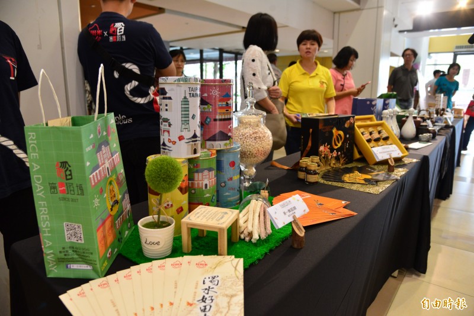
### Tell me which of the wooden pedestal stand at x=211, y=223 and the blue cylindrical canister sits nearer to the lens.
wooden pedestal stand

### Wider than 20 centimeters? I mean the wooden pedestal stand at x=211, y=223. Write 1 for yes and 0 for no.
0

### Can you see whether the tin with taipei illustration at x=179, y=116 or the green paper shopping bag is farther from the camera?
tin with taipei illustration

